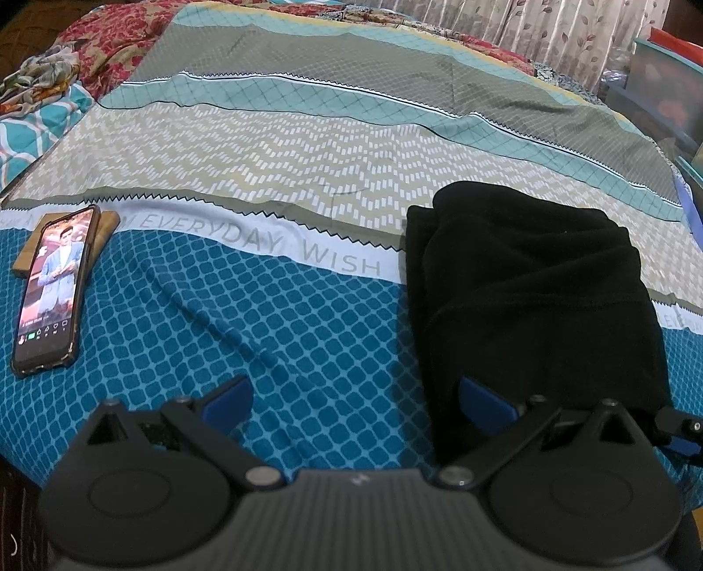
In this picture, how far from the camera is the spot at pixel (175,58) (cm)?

46

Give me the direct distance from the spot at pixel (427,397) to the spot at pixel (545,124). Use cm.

64

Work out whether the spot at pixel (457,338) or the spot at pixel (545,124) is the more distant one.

spot at pixel (545,124)

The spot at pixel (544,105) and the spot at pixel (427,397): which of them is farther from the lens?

spot at pixel (544,105)

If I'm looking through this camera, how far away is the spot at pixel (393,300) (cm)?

25

